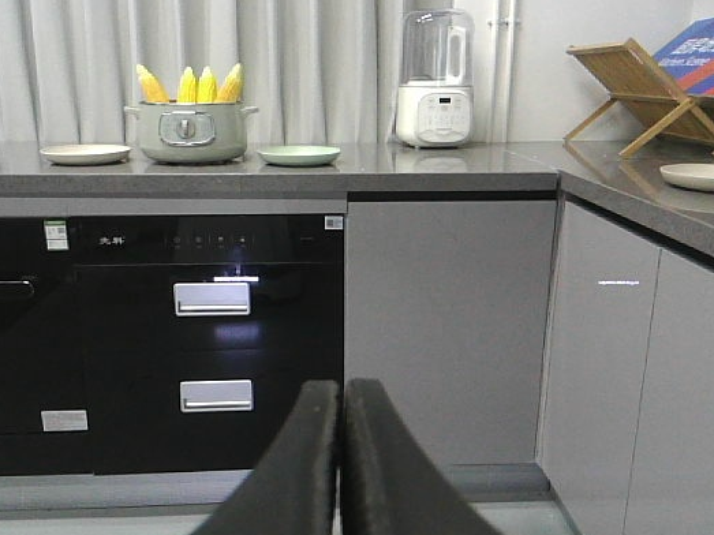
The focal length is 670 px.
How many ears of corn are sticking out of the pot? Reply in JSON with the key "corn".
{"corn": 4}
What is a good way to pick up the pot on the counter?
Hold it by both side handles and keep it level so nothing tips out.
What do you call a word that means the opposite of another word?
An antonym
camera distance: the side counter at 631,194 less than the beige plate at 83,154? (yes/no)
yes
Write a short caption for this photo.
Kitchen counter with a pot, plates and a blender
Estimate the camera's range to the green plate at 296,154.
around 5.0 ft
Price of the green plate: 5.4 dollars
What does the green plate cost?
5.4 dollars
